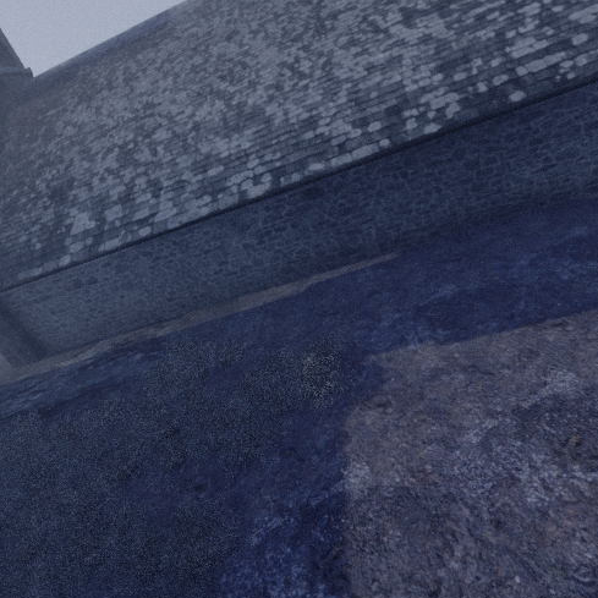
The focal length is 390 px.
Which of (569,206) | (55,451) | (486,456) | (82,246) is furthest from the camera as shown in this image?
(82,246)

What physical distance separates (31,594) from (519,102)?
1274cm

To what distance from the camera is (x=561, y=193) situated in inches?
386

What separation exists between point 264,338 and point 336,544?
214 inches

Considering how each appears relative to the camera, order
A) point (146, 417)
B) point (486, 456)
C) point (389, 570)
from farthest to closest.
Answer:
point (146, 417) → point (486, 456) → point (389, 570)

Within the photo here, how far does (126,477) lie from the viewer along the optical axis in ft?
24.2

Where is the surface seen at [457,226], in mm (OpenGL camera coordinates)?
(4435, 2034, -10597)

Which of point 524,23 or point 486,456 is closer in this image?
point 486,456

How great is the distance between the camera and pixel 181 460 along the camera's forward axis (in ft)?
24.1

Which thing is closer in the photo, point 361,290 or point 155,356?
point 361,290

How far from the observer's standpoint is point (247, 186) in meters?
10.8

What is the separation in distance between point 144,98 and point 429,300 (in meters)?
11.7

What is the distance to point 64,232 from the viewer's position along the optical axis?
12964 mm

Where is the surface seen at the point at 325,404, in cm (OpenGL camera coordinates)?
(50, -188, -723)

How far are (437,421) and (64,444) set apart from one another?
773 centimetres

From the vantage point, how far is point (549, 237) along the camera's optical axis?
8.81 metres

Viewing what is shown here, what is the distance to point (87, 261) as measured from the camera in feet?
40.7

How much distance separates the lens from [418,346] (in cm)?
752

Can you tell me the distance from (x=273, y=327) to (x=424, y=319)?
3937 millimetres

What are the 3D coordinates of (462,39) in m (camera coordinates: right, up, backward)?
(4.27, 6.75, -9.56)

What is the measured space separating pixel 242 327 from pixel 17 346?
9142mm

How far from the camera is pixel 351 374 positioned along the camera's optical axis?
761 cm
